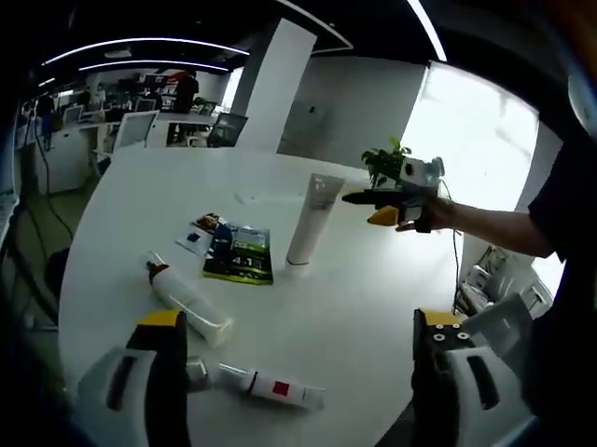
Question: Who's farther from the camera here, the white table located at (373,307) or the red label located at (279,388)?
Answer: The white table

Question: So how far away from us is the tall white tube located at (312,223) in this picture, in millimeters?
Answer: 287 millimeters

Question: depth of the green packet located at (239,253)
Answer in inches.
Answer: 13.5 inches

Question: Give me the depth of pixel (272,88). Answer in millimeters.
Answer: 2337 millimeters

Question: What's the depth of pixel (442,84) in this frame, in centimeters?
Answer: 159.7 centimeters

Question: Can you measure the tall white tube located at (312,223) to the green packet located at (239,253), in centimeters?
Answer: 15.3 centimeters

